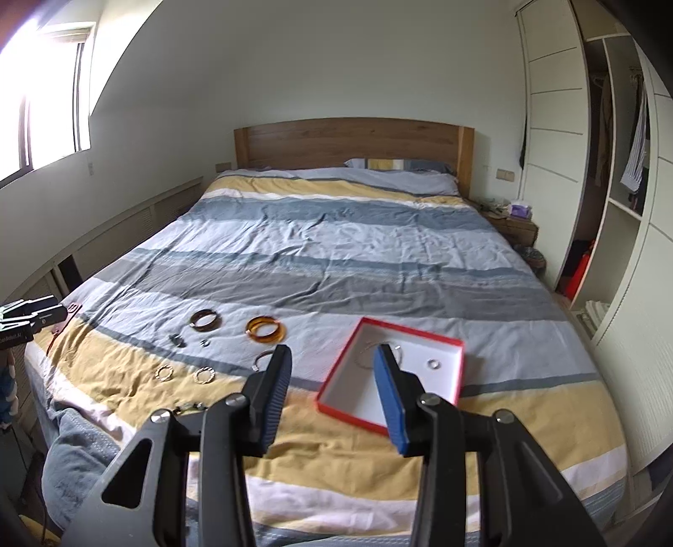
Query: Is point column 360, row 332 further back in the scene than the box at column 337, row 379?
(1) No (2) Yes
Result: (2) Yes
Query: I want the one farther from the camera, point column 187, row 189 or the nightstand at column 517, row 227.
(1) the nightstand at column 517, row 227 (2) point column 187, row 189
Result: (2) point column 187, row 189
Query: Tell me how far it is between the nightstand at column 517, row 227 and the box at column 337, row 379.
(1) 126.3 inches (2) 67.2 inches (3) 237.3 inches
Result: (2) 67.2 inches
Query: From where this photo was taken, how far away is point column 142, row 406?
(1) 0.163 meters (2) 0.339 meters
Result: (2) 0.339 meters
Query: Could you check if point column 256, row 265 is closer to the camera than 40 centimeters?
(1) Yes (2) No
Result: (2) No
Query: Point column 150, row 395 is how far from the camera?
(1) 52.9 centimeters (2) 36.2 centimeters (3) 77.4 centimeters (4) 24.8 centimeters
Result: (2) 36.2 centimeters
